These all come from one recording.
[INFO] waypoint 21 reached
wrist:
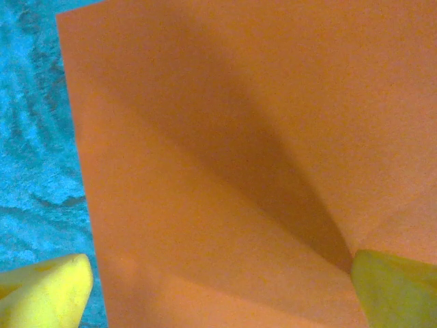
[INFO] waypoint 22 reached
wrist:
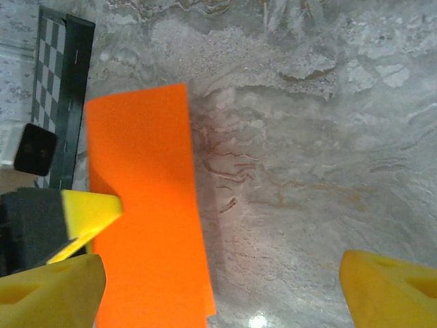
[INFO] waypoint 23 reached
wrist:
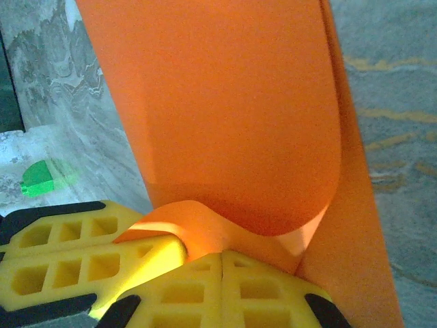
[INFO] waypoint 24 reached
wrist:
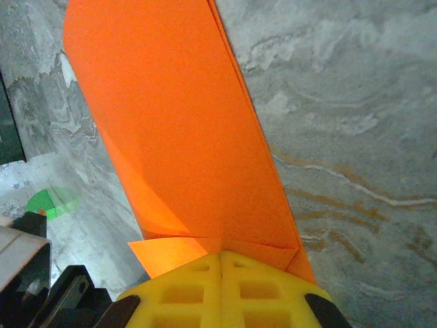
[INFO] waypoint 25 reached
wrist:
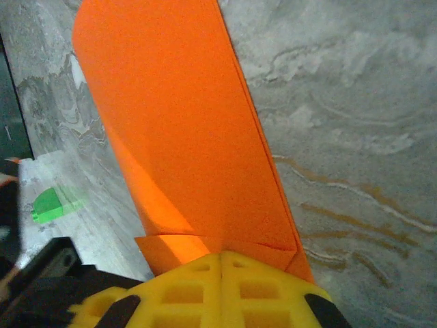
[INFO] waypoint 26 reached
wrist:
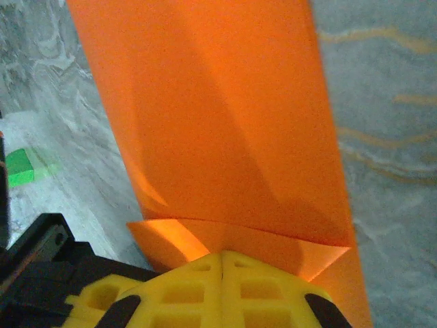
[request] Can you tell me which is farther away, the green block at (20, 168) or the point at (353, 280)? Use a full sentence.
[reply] Of the green block at (20, 168) and the point at (353, 280), the more remote from the camera is the green block at (20, 168).
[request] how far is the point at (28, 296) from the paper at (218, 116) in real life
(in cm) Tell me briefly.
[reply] The paper at (218, 116) and the point at (28, 296) are 9.5cm apart.
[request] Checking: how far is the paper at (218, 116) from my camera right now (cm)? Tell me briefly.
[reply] The paper at (218, 116) is at a depth of 7.4cm.
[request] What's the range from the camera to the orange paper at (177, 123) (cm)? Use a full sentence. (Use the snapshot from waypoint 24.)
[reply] Seen from the camera, the orange paper at (177, 123) lies at a depth of 8.8cm.
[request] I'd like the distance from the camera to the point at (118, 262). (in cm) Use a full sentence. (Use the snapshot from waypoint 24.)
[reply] Along the camera's viewing axis, the point at (118, 262) is 20.4cm out.
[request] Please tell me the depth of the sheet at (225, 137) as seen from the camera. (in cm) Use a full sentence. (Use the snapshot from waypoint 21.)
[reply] From the look of it, the sheet at (225, 137) is 10.1cm from the camera.
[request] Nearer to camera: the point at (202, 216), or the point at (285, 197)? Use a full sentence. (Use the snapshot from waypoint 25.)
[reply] In the comparison between the point at (202, 216) and the point at (285, 197), the closer to the camera is the point at (285, 197).
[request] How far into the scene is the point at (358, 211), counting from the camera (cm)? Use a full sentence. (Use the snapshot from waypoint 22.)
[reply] The z-distance from the camera to the point at (358, 211) is 15.6cm.
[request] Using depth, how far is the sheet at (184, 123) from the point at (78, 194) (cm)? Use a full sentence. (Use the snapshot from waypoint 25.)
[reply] The straight-line distance between the sheet at (184, 123) and the point at (78, 194) is 20.5cm.
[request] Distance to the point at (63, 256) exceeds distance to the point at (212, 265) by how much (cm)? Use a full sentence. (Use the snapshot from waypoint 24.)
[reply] Along the optical axis, the point at (63, 256) is offset behind the point at (212, 265) by 39.0cm.
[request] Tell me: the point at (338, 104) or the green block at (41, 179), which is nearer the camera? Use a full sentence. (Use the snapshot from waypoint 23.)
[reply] Looking at the point at (338, 104) and the green block at (41, 179), the camera sits closer to the point at (338, 104).
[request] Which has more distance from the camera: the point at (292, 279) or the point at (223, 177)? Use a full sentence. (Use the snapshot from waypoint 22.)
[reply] When the point at (223, 177) and the point at (292, 279) are compared by camera distance, the farther is the point at (223, 177).
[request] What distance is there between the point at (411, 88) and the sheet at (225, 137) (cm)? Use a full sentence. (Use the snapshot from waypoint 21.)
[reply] distance from the point at (411, 88) to the sheet at (225, 137) is roughly 6.1cm
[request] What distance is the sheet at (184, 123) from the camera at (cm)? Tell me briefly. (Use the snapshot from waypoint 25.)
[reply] From the lens, the sheet at (184, 123) is about 8.7cm away.
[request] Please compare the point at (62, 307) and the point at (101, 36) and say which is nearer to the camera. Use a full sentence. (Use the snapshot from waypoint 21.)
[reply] Of the point at (101, 36) and the point at (62, 307), the one nearer the lens is the point at (62, 307).
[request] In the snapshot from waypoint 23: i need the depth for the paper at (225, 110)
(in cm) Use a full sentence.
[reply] Looking through the camera, the paper at (225, 110) is about 7.4cm away.
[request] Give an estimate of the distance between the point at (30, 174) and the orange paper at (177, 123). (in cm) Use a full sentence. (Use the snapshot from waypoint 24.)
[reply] Between the point at (30, 174) and the orange paper at (177, 123), the distance is 45.9cm.
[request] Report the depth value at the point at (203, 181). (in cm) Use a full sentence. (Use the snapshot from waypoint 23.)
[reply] The estimated depth of the point at (203, 181) from the camera is 9.3cm.
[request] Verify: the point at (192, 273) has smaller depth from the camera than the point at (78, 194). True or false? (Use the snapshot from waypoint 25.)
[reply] true
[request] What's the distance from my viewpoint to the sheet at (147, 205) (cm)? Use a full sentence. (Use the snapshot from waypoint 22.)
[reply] Relative to the camera, the sheet at (147, 205) sits at a depth of 20.4cm.
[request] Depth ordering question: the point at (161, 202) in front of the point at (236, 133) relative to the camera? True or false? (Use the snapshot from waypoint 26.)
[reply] false
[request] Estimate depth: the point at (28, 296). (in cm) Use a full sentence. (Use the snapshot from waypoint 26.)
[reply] The z-distance from the camera to the point at (28, 296) is 9.6cm.
